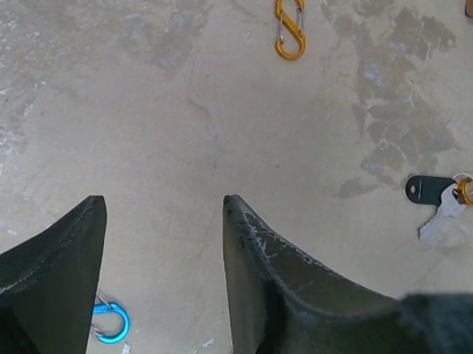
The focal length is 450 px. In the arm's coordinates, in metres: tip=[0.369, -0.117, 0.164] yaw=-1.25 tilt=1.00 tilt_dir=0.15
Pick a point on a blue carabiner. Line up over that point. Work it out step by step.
Blue carabiner: pixel (125, 316)
Spot straight below the gripper: (114, 200)
Offset right in the image ~ 0.008 m
Offset up in the image ~ -0.071 m
Image right, in the arm's axes = (cos(yaw), sin(yaw)) = (cos(-1.25), sin(-1.25)) = (0.315, -0.949)
Image up, in the arm's axes = (-sin(yaw), cos(yaw)) = (0.949, 0.315)
Move = offset right * image right + offset up * image up = 0.008 * (0.315, -0.949) + (-0.071) * (0.949, 0.315) = (-0.065, -0.030) m
Goal = tip + move = (0.369, -0.117) + (-0.065, -0.030) = (0.304, -0.147) m
Distance to move = sqrt((-0.065)**2 + (-0.030)**2) = 0.072 m
Lined up before the move (within 0.02 m)? 0.072 >= 0.02, so no
